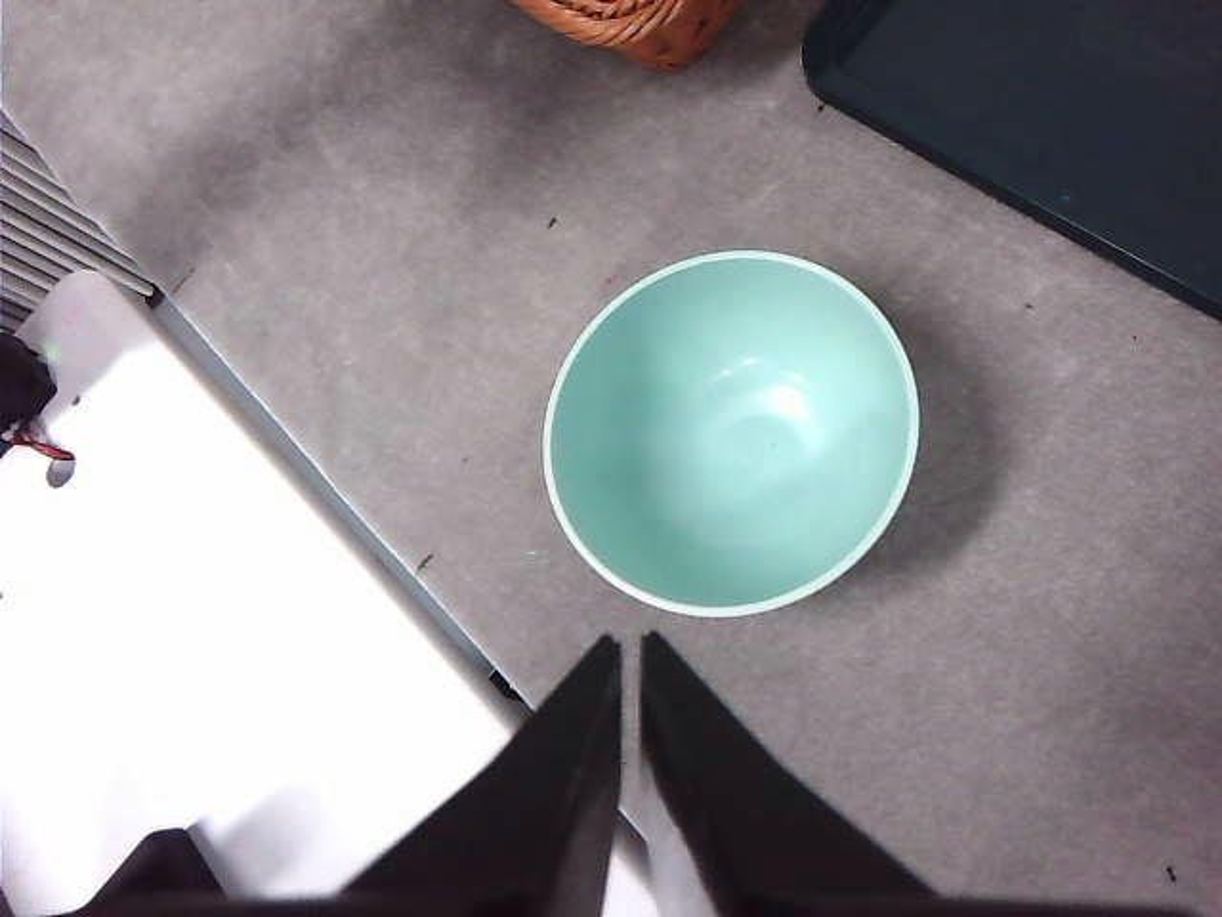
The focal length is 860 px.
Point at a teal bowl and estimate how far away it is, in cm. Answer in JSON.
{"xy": [732, 421], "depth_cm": 32.3}
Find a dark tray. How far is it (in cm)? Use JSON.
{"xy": [1072, 106], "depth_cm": 31.2}
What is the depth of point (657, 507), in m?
0.315
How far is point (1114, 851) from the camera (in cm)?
25.0
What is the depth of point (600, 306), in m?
0.360
